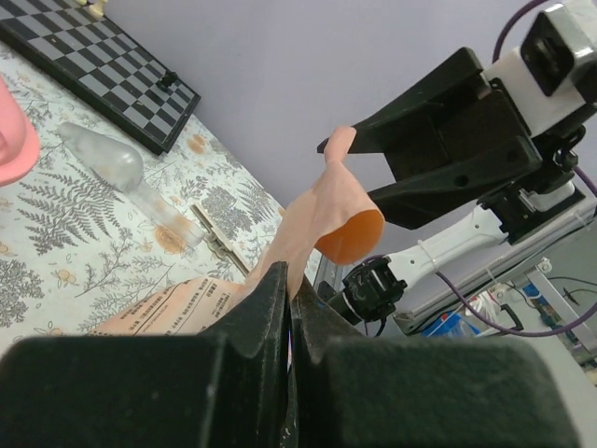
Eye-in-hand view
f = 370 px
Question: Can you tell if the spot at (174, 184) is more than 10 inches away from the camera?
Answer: yes

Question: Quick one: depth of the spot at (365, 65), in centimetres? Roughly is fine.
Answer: 75 centimetres

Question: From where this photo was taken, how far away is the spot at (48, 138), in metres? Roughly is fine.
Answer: 0.44 metres

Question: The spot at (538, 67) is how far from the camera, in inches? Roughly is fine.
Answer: 9 inches

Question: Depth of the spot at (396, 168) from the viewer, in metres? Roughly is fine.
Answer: 0.31 metres

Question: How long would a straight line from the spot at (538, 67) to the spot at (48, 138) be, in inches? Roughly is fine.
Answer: 19 inches

